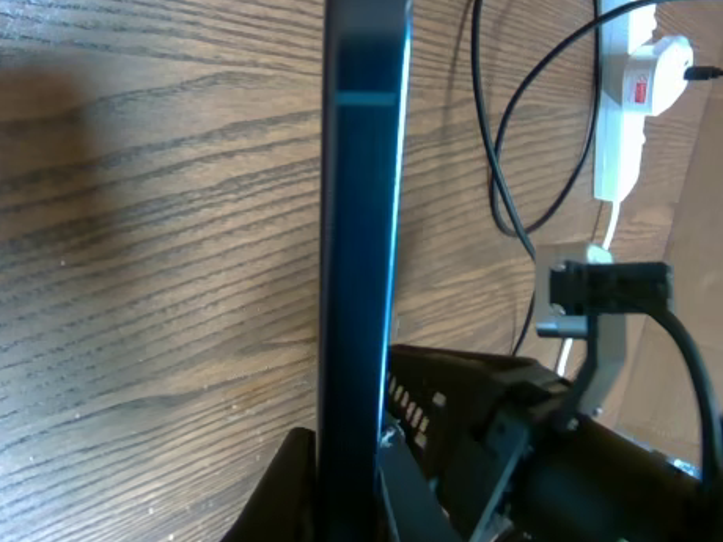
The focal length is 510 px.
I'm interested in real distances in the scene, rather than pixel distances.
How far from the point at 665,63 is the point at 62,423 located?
476 millimetres

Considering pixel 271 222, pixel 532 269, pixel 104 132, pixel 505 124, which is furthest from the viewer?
pixel 532 269

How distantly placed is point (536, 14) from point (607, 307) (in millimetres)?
234

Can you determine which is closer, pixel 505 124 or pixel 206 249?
pixel 206 249

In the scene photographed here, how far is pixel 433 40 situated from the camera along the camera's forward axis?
273 mm

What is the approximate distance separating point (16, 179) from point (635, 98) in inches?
17.73

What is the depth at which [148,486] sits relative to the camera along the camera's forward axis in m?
0.210

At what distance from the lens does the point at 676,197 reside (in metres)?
0.832

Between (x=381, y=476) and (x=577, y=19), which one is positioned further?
(x=577, y=19)

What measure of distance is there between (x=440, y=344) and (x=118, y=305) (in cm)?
24.7

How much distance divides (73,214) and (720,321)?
0.956m

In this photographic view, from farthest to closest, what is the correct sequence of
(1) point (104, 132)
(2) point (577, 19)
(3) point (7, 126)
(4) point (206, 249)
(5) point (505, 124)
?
(2) point (577, 19) → (5) point (505, 124) → (4) point (206, 249) → (1) point (104, 132) → (3) point (7, 126)

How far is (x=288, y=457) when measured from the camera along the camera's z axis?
0.079 meters

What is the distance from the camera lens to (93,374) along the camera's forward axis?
0.584 ft

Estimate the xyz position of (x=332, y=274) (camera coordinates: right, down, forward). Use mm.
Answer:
(-4, 0, 63)

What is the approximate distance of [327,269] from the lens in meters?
0.063

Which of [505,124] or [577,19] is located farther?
[577,19]

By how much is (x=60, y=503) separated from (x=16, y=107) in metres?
0.141

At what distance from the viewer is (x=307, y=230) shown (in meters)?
0.241

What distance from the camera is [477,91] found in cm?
30.6

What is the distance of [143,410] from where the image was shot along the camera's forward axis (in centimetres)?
19.8

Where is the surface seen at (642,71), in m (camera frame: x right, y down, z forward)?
(0.221, -0.158, 0.420)

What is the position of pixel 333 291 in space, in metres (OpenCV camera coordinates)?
(-0.004, 0.003, 0.064)
